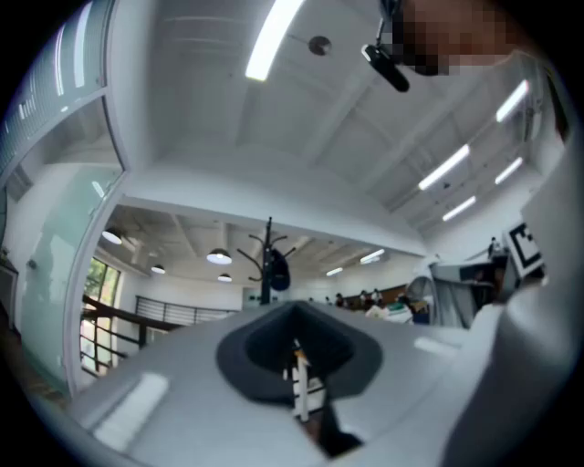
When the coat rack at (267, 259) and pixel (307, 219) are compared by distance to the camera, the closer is the coat rack at (267, 259).
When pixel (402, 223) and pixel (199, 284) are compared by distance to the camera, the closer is pixel (402, 223).
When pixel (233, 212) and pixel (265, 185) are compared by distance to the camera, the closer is pixel (233, 212).
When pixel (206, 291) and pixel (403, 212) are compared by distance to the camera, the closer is pixel (403, 212).
